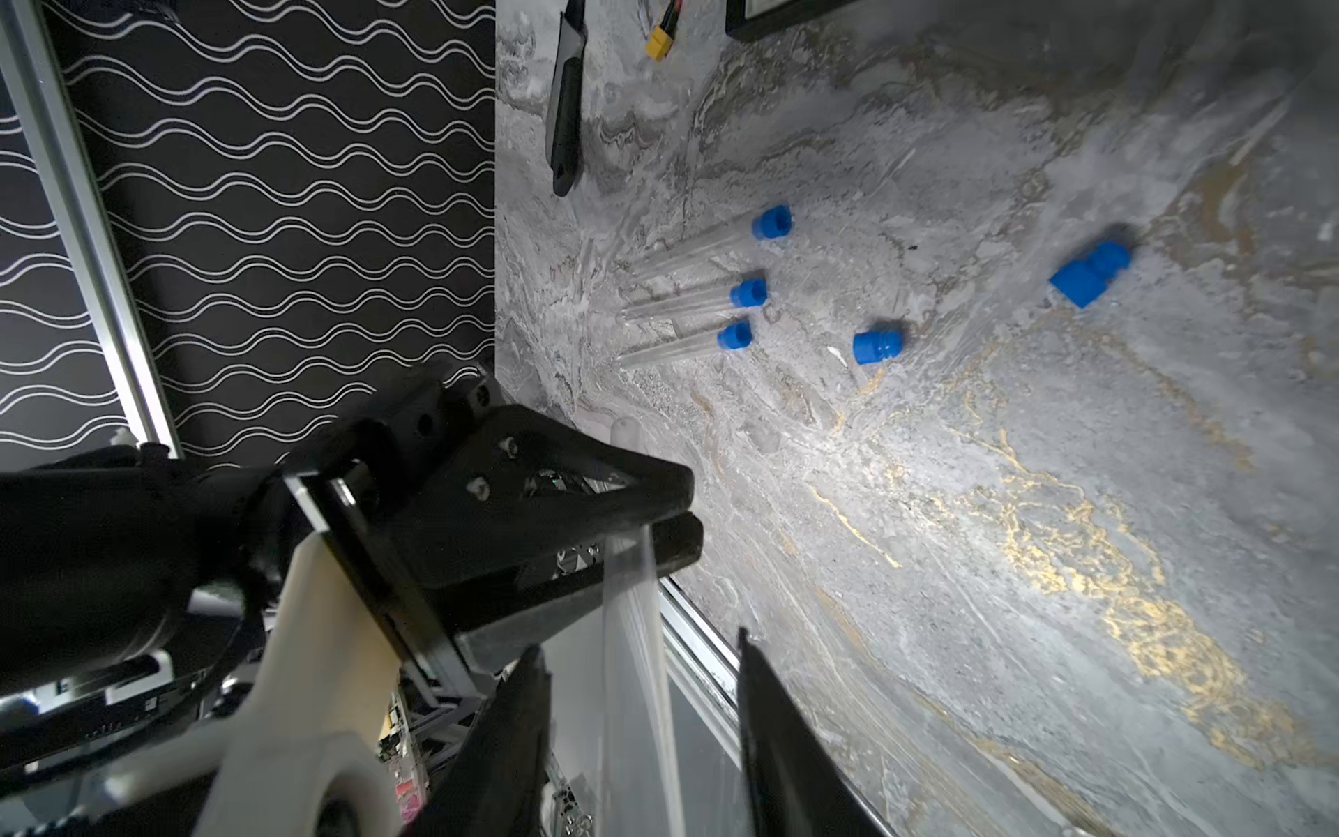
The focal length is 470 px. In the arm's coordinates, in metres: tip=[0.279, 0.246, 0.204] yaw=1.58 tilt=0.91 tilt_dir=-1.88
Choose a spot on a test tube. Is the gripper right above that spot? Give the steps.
Test tube: pixel (746, 294)
Spot straight below the gripper: (982, 466)
Gap right in the image ≈ -0.134 m
Gap up in the image ≈ 0.073 m
Image right, in the arm's axes = (cos(yaw), sin(yaw)) = (cos(1.58), sin(1.58)) = (-0.009, 1.000)
Image up, in the arm's axes = (-sin(yaw), cos(yaw)) = (-1.000, -0.009)
Move = gap right × image right + gap up × image up = -0.134 × (-0.009, 1.000) + 0.073 × (-1.000, -0.009) = (-0.072, -0.135) m
New position = tip + move = (0.279, 0.246) + (-0.072, -0.135) = (0.207, 0.111) m
Length of the move = √((-0.072)² + (-0.135)²) = 0.153 m
Lined up (within 0.02 m)? 0.153 ≥ 0.02, so no
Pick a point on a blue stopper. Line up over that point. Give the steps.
Blue stopper: pixel (774, 222)
Spot straight below the gripper: (982, 466)
Gap right in the image ≈ -0.115 m
Gap up in the image ≈ 0.112 m
Image right, in the arm's axes = (cos(yaw), sin(yaw)) = (cos(1.58), sin(1.58)) = (-0.009, 1.000)
Image up, in the arm's axes = (-sin(yaw), cos(yaw)) = (-1.000, -0.009)
Move = gap right × image right + gap up × image up = -0.115 × (-0.009, 1.000) + 0.112 × (-1.000, -0.009) = (-0.111, -0.116) m
New position = tip + move = (0.279, 0.246) + (-0.111, -0.116) = (0.168, 0.130) m
Length of the move = √((-0.111)² + (-0.116)²) = 0.161 m
Lined up already (within 0.02 m)? 0.161 ≥ 0.02, so no
